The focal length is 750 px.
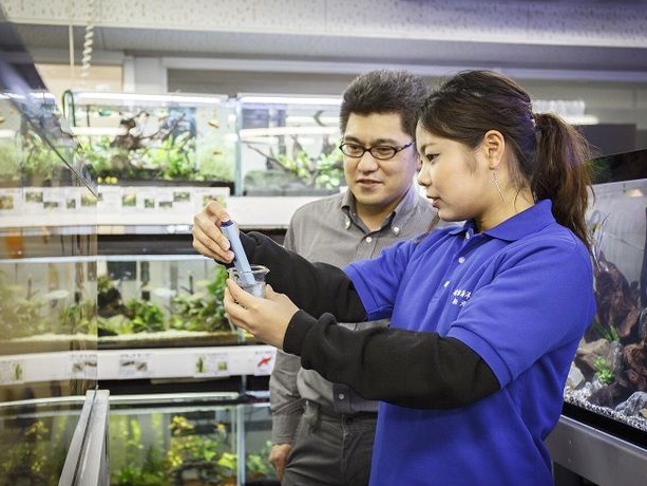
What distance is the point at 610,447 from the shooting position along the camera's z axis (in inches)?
70.5

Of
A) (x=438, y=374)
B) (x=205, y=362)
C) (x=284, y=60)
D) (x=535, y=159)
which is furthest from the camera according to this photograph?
(x=284, y=60)

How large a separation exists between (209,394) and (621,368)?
7.35 feet

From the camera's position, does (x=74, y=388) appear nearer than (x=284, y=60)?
Yes

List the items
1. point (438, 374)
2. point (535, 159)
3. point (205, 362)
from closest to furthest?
1. point (438, 374)
2. point (535, 159)
3. point (205, 362)

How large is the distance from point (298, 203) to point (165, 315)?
91cm

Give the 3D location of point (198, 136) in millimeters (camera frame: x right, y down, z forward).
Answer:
(-636, -542, 3802)

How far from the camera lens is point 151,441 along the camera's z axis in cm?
382

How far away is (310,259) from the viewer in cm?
229

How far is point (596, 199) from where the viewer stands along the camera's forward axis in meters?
2.09

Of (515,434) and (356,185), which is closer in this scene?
(515,434)

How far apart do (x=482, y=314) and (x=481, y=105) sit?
451mm

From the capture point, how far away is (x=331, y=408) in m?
2.09

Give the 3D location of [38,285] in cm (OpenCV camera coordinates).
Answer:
(-49, 7, 128)

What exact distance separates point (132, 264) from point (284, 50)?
5.52ft

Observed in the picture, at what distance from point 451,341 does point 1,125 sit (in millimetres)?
804

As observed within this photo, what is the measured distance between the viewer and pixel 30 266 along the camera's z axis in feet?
3.90

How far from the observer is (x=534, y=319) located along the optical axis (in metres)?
1.33

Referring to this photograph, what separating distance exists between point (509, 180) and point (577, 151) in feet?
0.53

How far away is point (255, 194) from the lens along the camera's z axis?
3833mm

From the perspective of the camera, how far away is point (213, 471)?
3.83m

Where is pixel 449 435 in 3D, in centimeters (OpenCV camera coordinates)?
(25, 38, 147)

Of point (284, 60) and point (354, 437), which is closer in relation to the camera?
point (354, 437)
